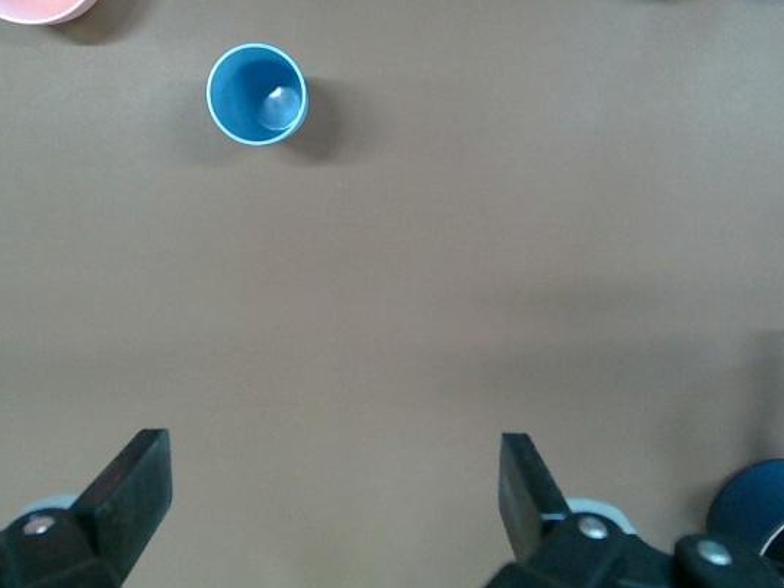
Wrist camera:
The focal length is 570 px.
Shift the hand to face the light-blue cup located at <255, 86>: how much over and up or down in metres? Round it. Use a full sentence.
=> Relative to where the gripper currently aims, the light-blue cup located at <255, 86> lies 0.10 m to the left and 0.16 m up.
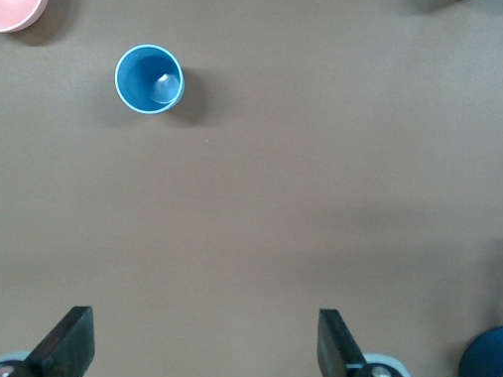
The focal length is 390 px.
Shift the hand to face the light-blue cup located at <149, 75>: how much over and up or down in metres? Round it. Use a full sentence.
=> Relative to where the gripper currently aims, the light-blue cup located at <149, 75> lies 0.10 m to the left and 0.16 m up.
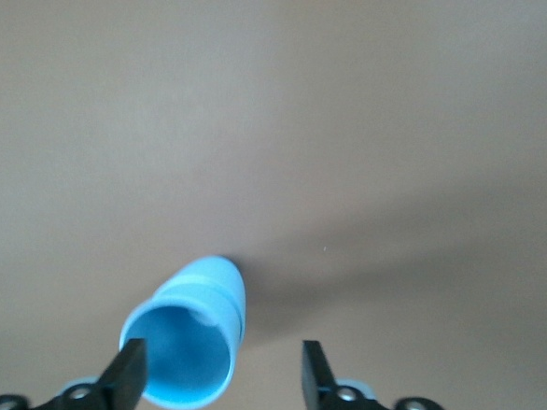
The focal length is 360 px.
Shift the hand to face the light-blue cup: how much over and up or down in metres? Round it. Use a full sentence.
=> Relative to where the gripper currently aims, the light-blue cup lies 0.02 m to the left and 0.00 m up.
